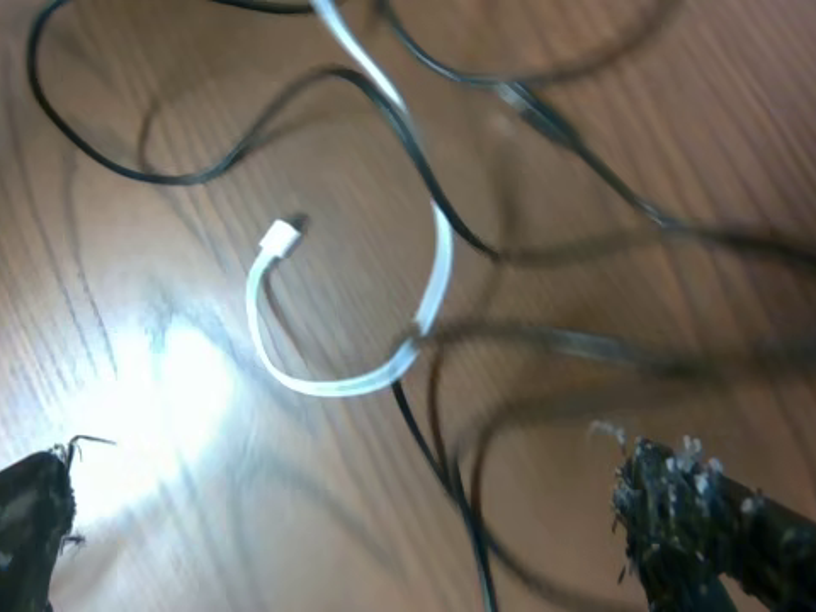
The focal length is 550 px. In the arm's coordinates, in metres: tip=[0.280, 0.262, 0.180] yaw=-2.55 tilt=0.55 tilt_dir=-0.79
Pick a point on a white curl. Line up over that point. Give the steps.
White curl: pixel (332, 388)
Where the gripper would land: (374, 411)
Gap right in the image ≈ -0.022 m
Gap up in the image ≈ 0.011 m
Image right, in the arm's axes = (cos(yaw), sin(yaw)) = (cos(-2.55), sin(-2.55)) = (-0.830, -0.558)
Image up, in the arm's axes = (-sin(yaw), cos(yaw)) = (0.558, -0.830)
Move = gap right × image right + gap up × image up = -0.022 × (-0.830, -0.558) + 0.011 × (0.558, -0.830) = (0.024, 0.003) m
Goal = tip + move = (0.280, 0.262) + (0.024, 0.003) = (0.304, 0.265) m
Distance to move = √(0.024² + 0.003²) = 0.024 m
Already lined up (within 0.02 m)? 0.024 ≥ 0.02, so no
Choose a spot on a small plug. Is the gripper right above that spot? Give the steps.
Small plug: pixel (286, 240)
Where the gripper would land: (374, 411)
Gap right in the image ≈ -0.046 m
Gap up in the image ≈ 0.089 m
Image right, in the arm's axes = (cos(yaw), sin(yaw)) = (cos(-2.55), sin(-2.55)) = (-0.830, -0.558)
Image up, in the arm's axes = (-sin(yaw), cos(yaw)) = (0.558, -0.830)
Move = gap right × image right + gap up × image up = -0.046 × (-0.830, -0.558) + 0.089 × (0.558, -0.830) = (0.088, -0.048) m
Goal = tip + move = (0.280, 0.262) + (0.088, -0.048) = (0.368, 0.214) m
Distance to move = √(0.088² + (-0.048)²) = 0.100 m
Lined up (within 0.02 m)? 0.100 ≥ 0.02, so no
